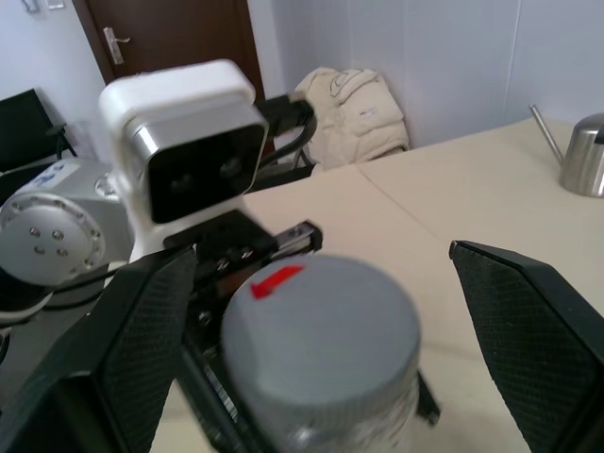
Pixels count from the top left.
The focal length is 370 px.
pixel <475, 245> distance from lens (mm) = 95
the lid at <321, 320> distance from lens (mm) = 89
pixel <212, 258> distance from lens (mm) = 136
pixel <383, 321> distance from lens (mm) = 89
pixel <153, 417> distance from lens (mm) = 71
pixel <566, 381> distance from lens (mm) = 61
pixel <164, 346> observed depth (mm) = 77
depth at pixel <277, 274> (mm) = 112
